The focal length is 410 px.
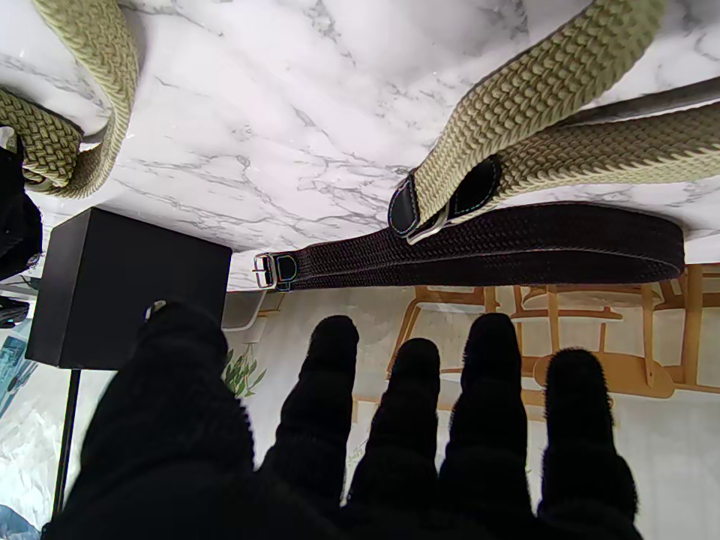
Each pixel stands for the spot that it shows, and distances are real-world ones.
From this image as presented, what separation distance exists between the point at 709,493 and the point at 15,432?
2.55 meters

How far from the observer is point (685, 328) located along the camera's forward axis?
54.2cm

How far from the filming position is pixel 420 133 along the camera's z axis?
0.21 m

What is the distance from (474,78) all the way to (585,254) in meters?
0.25

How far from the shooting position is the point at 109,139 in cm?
22.3

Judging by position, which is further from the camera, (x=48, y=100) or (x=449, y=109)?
(x=48, y=100)

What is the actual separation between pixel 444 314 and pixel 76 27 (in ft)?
2.06

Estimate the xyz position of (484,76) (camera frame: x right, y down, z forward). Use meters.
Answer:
(0.052, -0.080, 0.169)

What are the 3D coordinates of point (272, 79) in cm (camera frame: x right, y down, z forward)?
(-3.8, -8.4, 18.7)

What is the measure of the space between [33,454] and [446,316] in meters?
2.04

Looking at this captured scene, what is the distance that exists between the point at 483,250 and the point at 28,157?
11.18 inches

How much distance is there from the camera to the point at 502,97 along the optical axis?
14.4 centimetres

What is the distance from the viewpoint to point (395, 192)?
0.27m

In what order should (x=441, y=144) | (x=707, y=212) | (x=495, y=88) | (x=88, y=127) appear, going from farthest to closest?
1. (x=707, y=212)
2. (x=88, y=127)
3. (x=441, y=144)
4. (x=495, y=88)

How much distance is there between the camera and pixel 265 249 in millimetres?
478

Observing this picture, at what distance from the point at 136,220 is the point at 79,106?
20.6 cm

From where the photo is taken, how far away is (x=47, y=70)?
7.74 inches

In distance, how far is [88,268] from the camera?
0.38 m

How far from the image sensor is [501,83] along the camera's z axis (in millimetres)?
146

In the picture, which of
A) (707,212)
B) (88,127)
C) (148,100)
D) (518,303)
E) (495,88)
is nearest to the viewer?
(495,88)

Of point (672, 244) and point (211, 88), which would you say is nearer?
point (211, 88)

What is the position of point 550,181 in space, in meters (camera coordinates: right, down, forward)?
(0.093, -0.043, 0.198)
